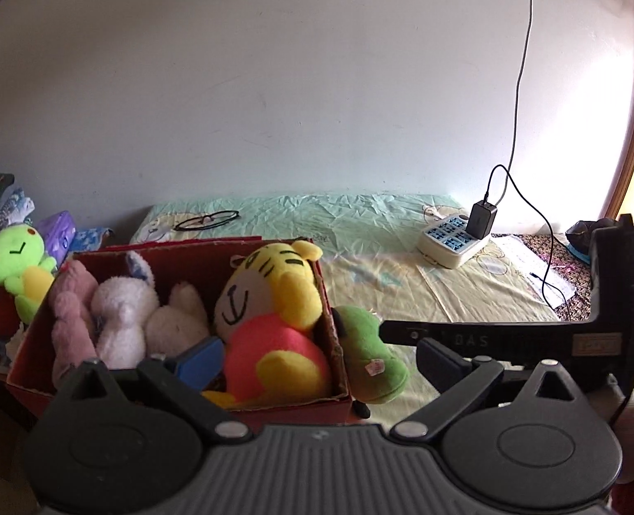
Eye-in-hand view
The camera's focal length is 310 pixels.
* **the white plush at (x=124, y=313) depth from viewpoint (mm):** 216
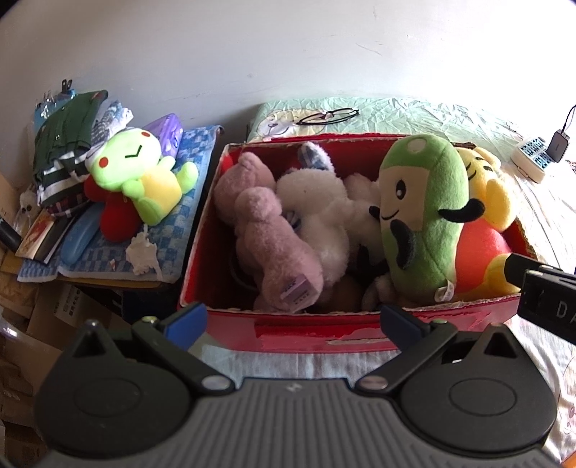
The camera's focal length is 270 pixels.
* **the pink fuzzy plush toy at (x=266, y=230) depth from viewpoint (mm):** 183
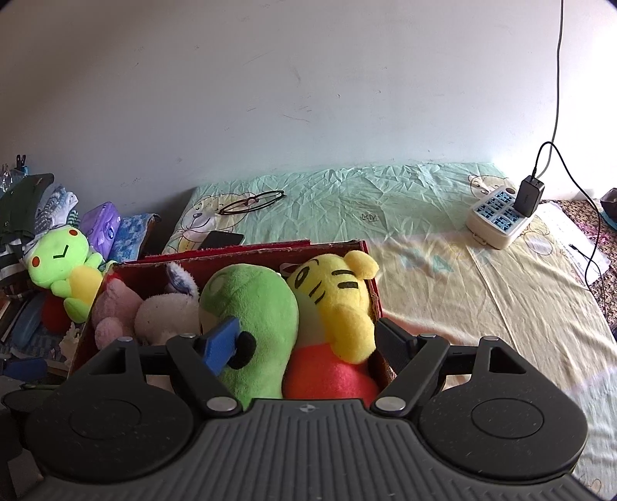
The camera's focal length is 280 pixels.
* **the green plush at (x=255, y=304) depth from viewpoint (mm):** 173
